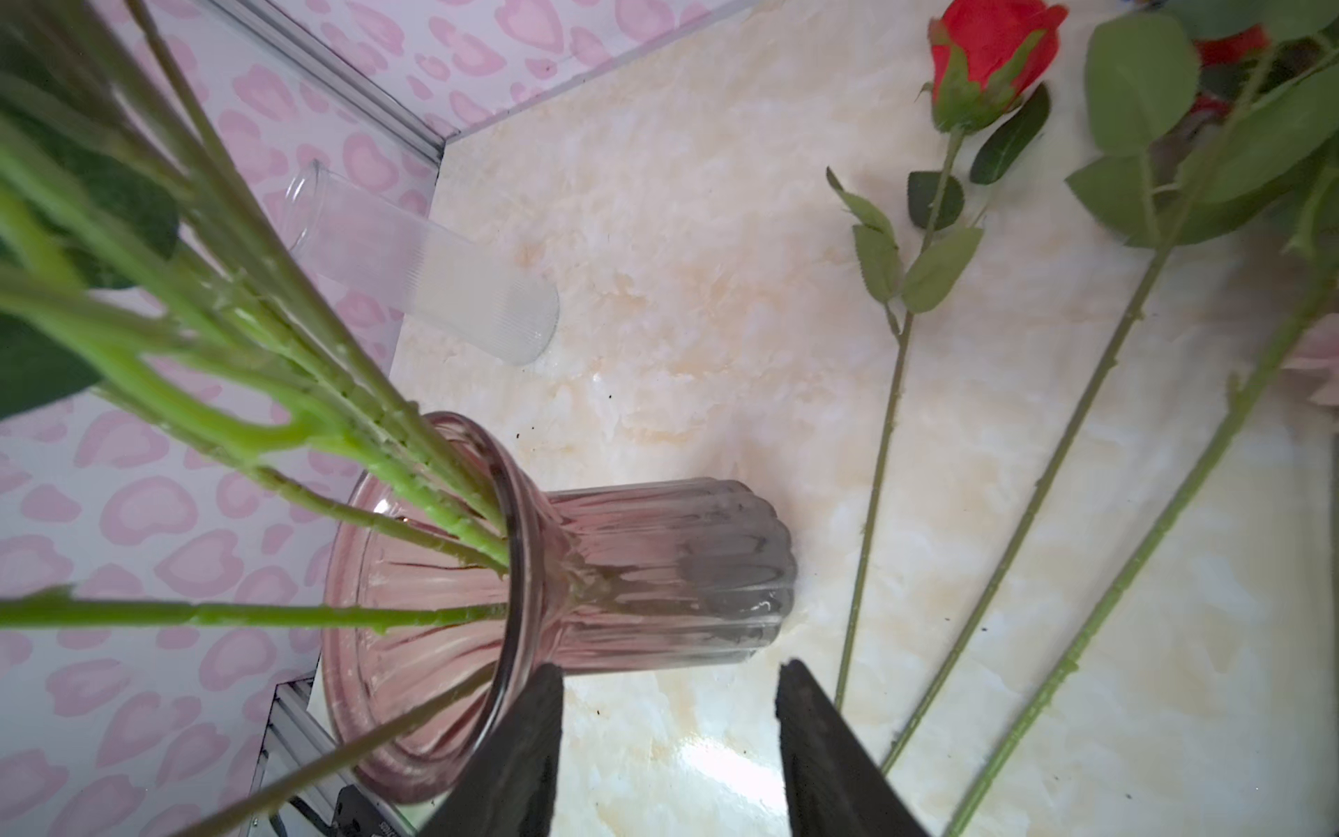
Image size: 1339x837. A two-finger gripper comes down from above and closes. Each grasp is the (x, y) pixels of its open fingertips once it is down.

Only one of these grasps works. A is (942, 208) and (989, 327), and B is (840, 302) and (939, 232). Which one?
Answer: A

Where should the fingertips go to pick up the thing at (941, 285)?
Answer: [[879, 311], [1029, 226]]

